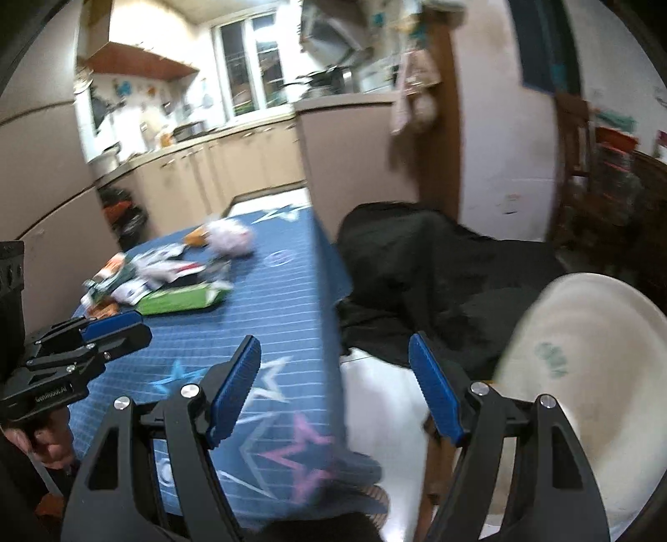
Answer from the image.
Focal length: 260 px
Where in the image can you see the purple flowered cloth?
I can't spot any purple flowered cloth.
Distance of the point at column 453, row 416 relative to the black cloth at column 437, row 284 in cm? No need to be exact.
That's roughly 73 cm.
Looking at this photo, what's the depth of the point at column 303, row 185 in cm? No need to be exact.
Around 249 cm.
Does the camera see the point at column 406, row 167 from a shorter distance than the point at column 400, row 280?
no
